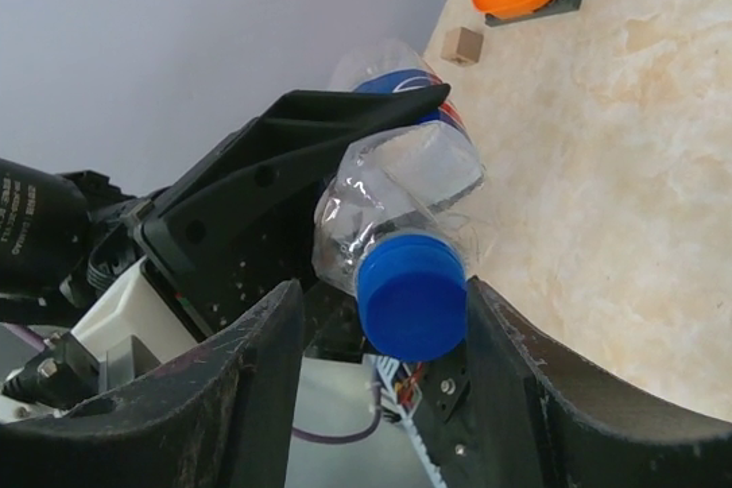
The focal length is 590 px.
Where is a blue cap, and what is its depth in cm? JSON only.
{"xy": [410, 274], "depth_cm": 14.6}
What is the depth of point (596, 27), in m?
0.478
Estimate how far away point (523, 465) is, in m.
0.082
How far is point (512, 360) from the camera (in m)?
0.091
